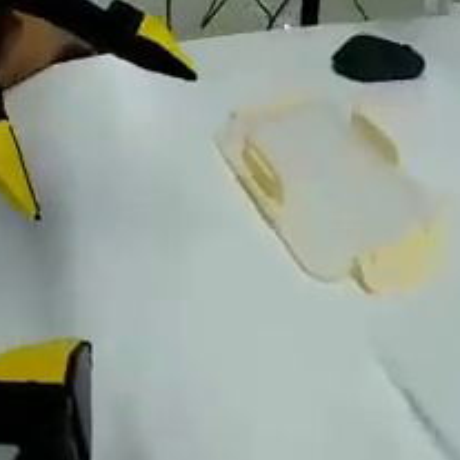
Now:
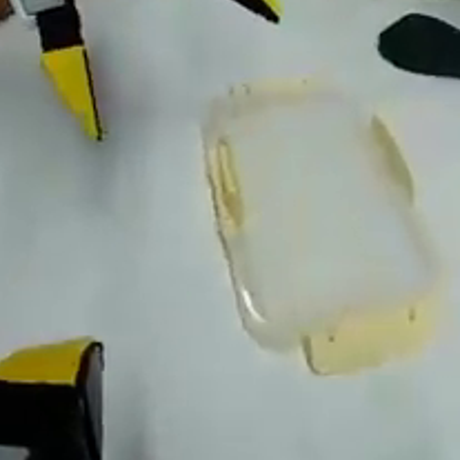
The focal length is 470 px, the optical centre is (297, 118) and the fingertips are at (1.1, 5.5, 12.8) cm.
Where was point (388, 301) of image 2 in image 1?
[404, 234]
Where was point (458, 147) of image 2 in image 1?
[422, 126]
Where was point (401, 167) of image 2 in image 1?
[386, 143]
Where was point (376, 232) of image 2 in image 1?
[380, 190]
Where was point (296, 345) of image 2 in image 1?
[347, 276]
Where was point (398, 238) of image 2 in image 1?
[398, 192]
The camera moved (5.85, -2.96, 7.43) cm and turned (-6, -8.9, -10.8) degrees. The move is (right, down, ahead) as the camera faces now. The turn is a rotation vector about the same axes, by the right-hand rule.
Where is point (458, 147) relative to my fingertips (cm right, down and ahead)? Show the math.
In image 1: (422, 126)
Lens distortion: too large to triangulate
Estimated depth ~ 32.2 cm
Right of the camera ~ 11.5 cm
Down from the camera ~ 2.1 cm
From the fingertips = (right, down, depth) - fingertips = (11.5, 2.1, 32.2) - (1.1, 5.5, 12.8) = (10.4, -3.4, 19.4) cm
If I closed now, would that point be between the fingertips? no
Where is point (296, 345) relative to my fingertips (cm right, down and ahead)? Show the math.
In image 1: (347, 276)
Lens distortion: too large to triangulate
Estimated depth ~ 20.1 cm
Right of the camera ~ 0.0 cm
Down from the camera ~ 10.6 cm
From the fingertips = (right, down, depth) - fingertips = (0.0, 10.6, 20.1) - (1.1, 5.5, 12.8) = (-1.1, 5.1, 7.3) cm
If I closed now, would that point be between the fingertips? no
